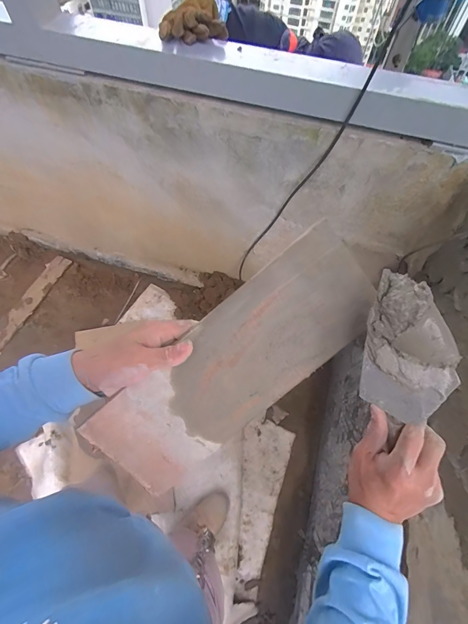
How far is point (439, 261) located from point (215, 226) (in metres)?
0.835

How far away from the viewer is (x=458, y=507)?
1.953 ft

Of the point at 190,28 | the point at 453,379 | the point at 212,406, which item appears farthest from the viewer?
the point at 190,28

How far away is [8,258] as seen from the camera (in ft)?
5.789

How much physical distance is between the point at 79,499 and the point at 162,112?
3.269 ft

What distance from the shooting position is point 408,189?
946 millimetres

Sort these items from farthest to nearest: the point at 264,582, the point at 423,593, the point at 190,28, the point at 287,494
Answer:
the point at 287,494
the point at 264,582
the point at 190,28
the point at 423,593

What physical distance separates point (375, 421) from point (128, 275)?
5.245 feet

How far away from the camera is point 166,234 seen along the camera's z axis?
151.3 cm

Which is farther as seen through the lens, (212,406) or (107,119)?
(107,119)

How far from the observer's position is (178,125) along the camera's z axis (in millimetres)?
971

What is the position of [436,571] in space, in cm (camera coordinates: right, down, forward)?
(38.6, 49.5, 60.6)

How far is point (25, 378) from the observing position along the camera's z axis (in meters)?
0.322

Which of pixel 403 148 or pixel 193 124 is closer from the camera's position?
pixel 403 148

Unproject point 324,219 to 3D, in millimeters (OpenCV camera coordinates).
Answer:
(322, -329, 1128)

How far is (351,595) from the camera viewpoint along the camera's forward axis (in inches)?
12.10

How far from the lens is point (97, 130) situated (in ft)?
3.611

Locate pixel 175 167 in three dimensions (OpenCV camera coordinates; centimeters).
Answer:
(-20.9, -51.9, 114.2)

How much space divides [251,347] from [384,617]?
0.276 metres

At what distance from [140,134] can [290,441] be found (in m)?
1.304

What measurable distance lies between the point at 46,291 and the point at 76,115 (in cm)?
97.0

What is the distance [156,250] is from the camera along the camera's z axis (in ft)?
5.304

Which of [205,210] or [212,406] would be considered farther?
[205,210]
